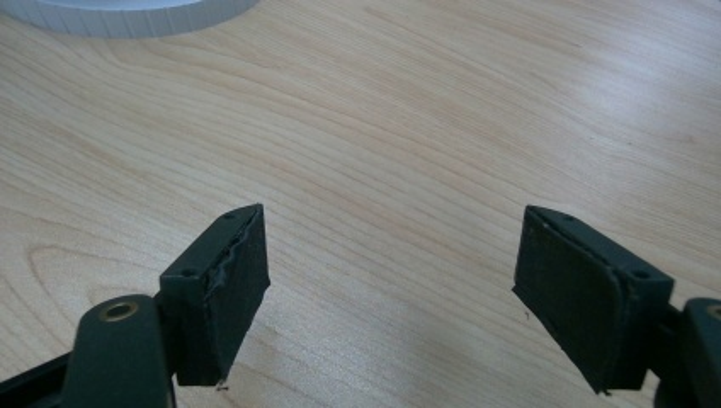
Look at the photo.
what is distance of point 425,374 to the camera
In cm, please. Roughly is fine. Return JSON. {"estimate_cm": 12}
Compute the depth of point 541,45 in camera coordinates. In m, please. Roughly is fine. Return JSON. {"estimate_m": 0.25}
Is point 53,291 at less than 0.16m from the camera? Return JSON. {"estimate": true}
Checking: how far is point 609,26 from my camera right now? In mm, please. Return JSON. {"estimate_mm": 279}
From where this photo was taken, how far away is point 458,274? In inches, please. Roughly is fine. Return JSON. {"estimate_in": 6}
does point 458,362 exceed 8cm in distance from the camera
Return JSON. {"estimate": true}
